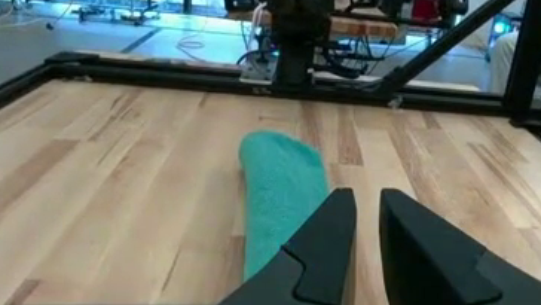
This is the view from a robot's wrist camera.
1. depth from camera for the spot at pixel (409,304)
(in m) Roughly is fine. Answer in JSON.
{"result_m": 0.08}
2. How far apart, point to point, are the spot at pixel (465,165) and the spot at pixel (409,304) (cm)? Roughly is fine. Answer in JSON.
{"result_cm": 55}
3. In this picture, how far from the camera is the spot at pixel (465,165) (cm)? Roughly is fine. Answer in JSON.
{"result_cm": 58}
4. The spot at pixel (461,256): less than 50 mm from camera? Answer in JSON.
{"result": false}
